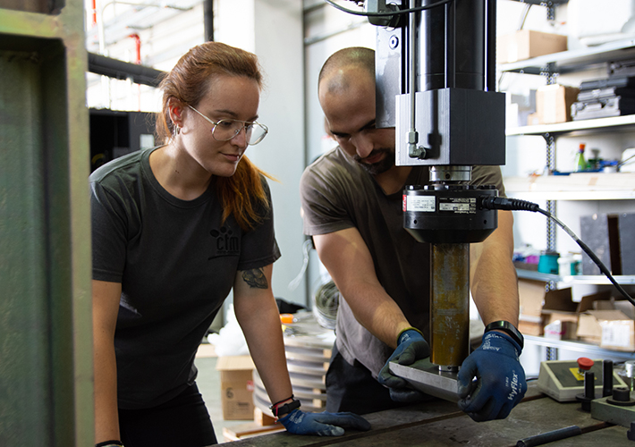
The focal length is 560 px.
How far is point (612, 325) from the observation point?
2.50 m

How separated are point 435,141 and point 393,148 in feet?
1.70

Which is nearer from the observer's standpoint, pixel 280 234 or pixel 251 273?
pixel 251 273

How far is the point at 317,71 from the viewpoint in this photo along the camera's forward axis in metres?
4.66

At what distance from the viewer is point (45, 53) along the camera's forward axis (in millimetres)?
460

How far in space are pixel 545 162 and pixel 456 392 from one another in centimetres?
260

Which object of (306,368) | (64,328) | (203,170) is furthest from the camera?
(306,368)

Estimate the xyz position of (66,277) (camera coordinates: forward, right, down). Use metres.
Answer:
(0.46, -0.21, 0.04)

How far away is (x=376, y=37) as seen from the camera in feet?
2.99

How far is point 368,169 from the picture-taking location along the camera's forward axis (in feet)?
4.43

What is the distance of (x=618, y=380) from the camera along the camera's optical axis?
1.24 metres

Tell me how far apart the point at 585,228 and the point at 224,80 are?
209cm

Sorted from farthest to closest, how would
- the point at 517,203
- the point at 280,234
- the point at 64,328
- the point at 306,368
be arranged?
the point at 280,234, the point at 306,368, the point at 517,203, the point at 64,328

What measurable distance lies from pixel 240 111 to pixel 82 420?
0.84 meters

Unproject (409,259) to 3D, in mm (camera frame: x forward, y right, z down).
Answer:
(1427, 234, 93)

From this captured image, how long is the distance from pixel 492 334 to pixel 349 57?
699 millimetres

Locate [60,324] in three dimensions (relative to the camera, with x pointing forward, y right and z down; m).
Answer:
(0.47, -0.22, 0.09)

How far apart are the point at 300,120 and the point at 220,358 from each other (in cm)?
231

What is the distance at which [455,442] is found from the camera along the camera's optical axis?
102cm

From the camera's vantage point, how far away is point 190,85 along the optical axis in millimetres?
1212

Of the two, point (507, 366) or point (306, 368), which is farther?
point (306, 368)

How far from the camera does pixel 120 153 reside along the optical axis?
301 cm

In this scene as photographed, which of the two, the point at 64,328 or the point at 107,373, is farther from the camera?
the point at 107,373
